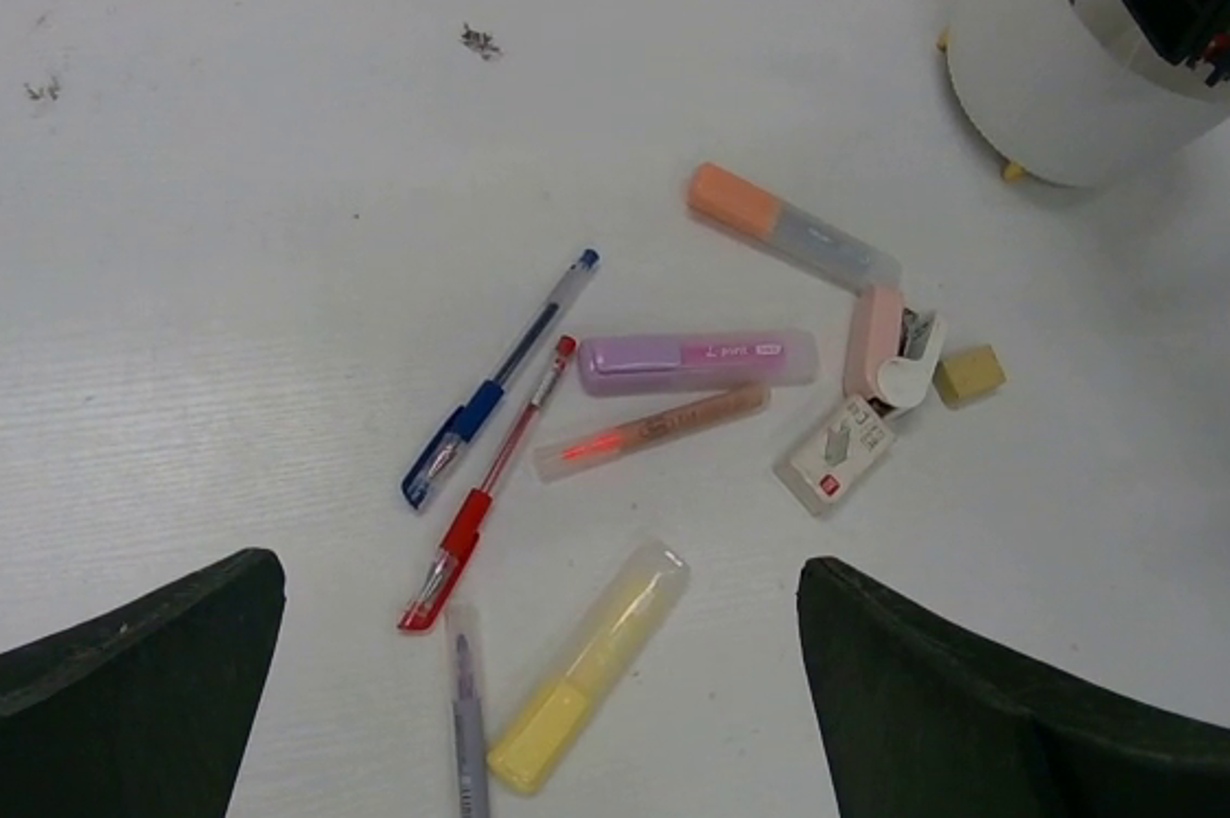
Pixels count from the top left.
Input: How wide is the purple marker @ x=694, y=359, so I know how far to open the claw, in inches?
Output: 1.0 in
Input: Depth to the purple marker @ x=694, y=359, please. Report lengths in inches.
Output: 15.4 in
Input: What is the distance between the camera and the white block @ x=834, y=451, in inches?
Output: 15.5 in
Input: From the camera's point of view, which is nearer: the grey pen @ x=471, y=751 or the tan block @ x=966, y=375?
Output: the grey pen
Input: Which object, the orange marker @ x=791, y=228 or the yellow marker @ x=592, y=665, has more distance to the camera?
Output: the orange marker
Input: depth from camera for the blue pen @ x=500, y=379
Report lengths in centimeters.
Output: 37.7 cm
